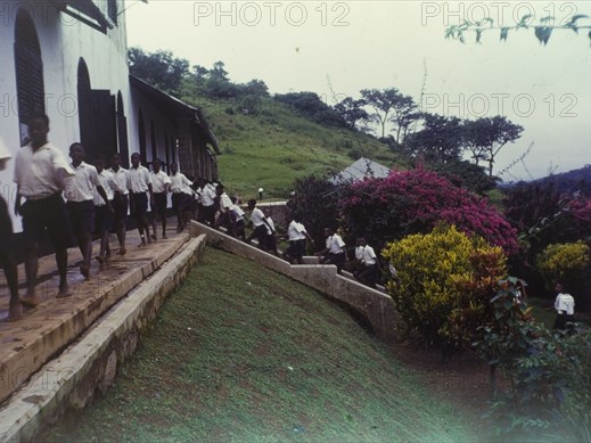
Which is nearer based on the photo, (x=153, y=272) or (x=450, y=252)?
(x=153, y=272)

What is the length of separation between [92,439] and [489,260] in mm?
5559

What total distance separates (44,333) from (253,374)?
2.04m

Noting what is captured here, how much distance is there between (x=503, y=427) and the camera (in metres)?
5.82

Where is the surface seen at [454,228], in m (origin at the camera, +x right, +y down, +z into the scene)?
(2.76, 0.12, 10.64)

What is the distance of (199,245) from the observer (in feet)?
33.6

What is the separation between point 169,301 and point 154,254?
52.3 inches

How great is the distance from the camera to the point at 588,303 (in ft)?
55.4

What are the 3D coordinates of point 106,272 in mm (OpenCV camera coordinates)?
(-1844, 500, 6049)

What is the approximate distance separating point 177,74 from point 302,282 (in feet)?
113

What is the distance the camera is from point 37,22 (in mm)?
8034

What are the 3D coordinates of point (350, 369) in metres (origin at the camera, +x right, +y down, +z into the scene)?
(0.62, 1.68, 6.99)

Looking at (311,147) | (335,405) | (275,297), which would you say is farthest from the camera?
(311,147)

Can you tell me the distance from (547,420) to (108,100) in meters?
7.86

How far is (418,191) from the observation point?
41.4 ft

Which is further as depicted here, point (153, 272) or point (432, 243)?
point (432, 243)

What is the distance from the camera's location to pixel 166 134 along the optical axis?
67.2 feet

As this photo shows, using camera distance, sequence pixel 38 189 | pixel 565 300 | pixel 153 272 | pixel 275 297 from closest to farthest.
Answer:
1. pixel 38 189
2. pixel 153 272
3. pixel 275 297
4. pixel 565 300

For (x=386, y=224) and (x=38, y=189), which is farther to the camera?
(x=386, y=224)

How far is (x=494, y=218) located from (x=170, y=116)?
36.1 ft

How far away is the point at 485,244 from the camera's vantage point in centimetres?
1004

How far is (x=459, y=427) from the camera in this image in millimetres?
6948

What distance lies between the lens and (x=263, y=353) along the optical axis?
5.84m
